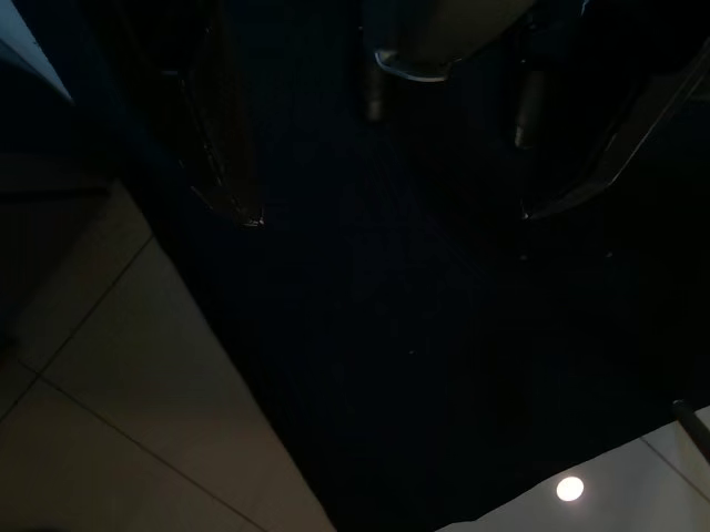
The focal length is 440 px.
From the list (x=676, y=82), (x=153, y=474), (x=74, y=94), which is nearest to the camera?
(x=676, y=82)

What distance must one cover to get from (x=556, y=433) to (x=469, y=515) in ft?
0.745

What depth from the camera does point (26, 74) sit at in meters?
0.605

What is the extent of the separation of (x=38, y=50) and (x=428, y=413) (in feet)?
2.697

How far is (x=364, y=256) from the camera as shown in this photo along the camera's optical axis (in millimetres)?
704

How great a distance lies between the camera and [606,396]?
2.657 feet

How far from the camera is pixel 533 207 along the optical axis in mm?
109

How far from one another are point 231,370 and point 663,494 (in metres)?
0.856

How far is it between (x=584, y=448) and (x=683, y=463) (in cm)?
20.1

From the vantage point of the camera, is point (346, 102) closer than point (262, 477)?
Yes

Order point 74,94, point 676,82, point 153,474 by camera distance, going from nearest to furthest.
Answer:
point 676,82 < point 74,94 < point 153,474

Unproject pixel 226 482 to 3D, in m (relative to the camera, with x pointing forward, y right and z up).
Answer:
(0.805, -0.239, -0.381)

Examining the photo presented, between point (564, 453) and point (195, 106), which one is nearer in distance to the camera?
point (195, 106)

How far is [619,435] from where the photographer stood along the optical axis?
2.704 ft

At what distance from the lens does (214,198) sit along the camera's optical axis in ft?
0.307

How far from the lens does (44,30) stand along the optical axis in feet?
1.958

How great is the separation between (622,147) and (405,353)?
2.341ft

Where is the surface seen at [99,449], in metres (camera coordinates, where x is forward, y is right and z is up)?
(0.796, -0.469, -0.318)

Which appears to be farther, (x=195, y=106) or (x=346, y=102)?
(x=346, y=102)

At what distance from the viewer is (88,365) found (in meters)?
0.759

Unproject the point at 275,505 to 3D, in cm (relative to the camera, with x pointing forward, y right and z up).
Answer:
(81.6, -15.2, -43.0)

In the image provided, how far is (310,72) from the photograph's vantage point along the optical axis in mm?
624

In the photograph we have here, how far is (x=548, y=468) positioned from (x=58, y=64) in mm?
1040
